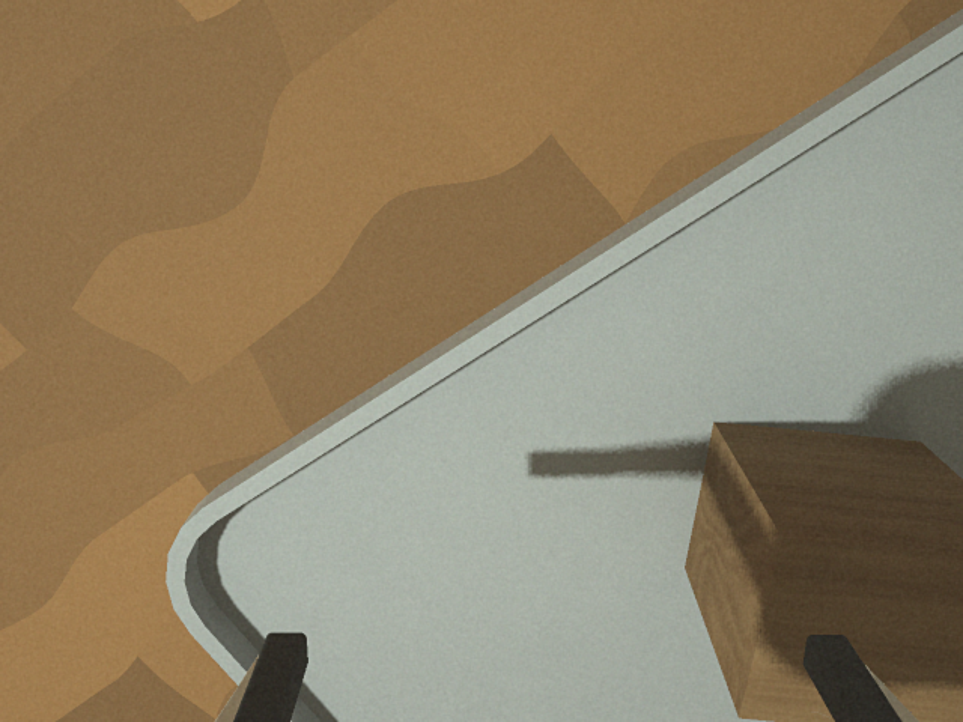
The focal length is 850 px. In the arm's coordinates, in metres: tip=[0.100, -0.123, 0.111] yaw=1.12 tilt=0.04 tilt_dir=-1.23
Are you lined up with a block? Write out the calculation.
Block: at (829, 566)
Going straight down, the gripper lands at: (539, 465)
Gap right in the image: about 0.058 m
Gap up in the image: about 0.007 m (measured in the arm's xy plane; from this camera angle, the point appears below the landing spot)
Image right, in the arm's axes = (cos(yaw), sin(yaw)) = (cos(1.12), sin(1.12)) = (0.436, 0.900)
Image up, in the arm's axes = (-sin(yaw), cos(yaw)) = (-0.900, 0.436)
Move = gap right * image right + gap up * image up = 0.058 * (0.436, 0.900) + 0.007 * (-0.900, 0.436) = (0.019, 0.055) m
New position = tip + move = (0.100, -0.123) + (0.019, 0.055) = (0.119, -0.068) m
Distance to move = sqrt(0.019^2 + 0.055^2) = 0.058 m
Lined up (within 0.02 m)? 0.058 >= 0.02, so no
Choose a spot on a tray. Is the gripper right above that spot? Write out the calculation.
Tray: at (602, 433)
Going straight down, the gripper lands at: (539, 465)
Gap right in the image: about 0.018 m
Gap up in the image: about 0.010 m
Image right, in the arm's axes = (cos(yaw), sin(yaw)) = (cos(1.12), sin(1.12)) = (0.436, 0.900)
Image up, in the arm's axes = (-sin(yaw), cos(yaw)) = (-0.900, 0.436)
Move = gap right * image right + gap up * image up = 0.018 * (0.436, 0.900) + 0.010 * (-0.900, 0.436) = (-0.001, 0.021) m
New position = tip + move = (0.100, -0.123) + (-0.001, 0.021) = (0.099, -0.102) m
Distance to move = sqrt((-0.001)^2 + 0.021^2) = 0.021 m
Lined up (within 0.02 m)? 0.021 >= 0.02, so no
